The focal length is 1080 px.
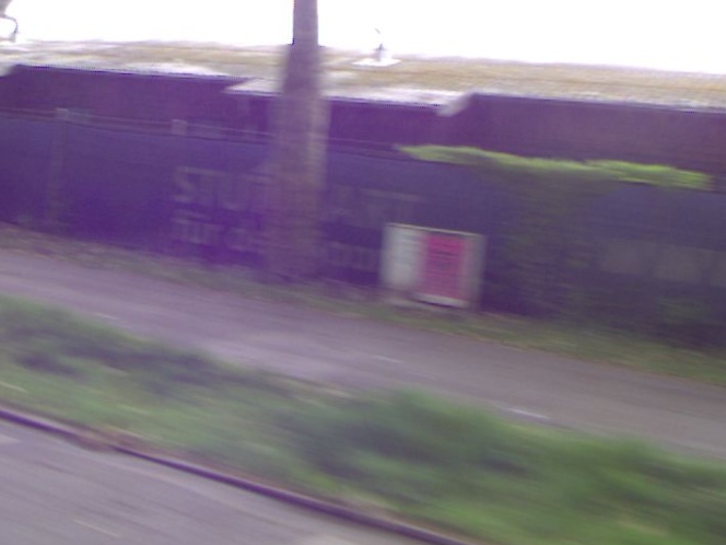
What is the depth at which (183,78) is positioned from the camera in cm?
2268

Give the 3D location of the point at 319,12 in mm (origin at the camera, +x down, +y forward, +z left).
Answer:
(-3491, 14948, 621)

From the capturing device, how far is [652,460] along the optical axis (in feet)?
25.8

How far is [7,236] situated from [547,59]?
42.2 ft

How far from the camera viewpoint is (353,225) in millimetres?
16324

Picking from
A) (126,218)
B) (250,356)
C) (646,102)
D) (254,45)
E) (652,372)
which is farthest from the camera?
(254,45)

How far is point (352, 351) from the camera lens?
35.7 ft

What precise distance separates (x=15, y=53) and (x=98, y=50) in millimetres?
2205

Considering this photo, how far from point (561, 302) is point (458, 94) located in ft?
20.6

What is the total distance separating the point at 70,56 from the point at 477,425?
20.6m

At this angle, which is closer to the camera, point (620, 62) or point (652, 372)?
point (652, 372)

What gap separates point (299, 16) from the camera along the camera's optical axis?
14.9 metres

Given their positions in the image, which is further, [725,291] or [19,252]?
[19,252]

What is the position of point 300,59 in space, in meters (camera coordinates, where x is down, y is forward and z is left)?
(-2.85, 14.90, 0.88)

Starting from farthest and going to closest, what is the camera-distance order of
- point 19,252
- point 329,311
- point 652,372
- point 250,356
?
1. point 19,252
2. point 329,311
3. point 652,372
4. point 250,356

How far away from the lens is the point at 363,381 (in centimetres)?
913

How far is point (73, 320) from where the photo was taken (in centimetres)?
983

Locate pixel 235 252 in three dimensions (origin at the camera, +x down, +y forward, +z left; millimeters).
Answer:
(-307, 17174, 2067)

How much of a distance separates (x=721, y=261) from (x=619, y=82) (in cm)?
768

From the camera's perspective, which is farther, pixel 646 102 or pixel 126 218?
pixel 646 102

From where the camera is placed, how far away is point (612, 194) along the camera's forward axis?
1475 cm

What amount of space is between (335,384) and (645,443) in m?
2.59

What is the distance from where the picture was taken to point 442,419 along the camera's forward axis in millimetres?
8064
